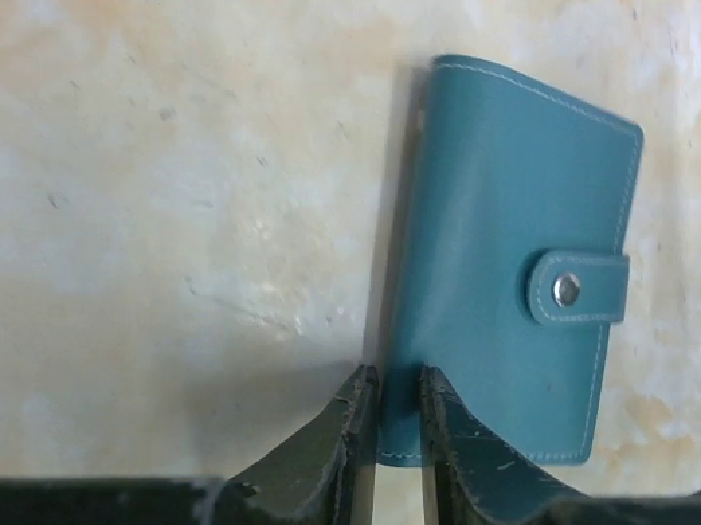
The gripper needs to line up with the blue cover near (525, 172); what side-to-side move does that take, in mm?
right 35 mm

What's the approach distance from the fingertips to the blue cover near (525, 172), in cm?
4.7 cm

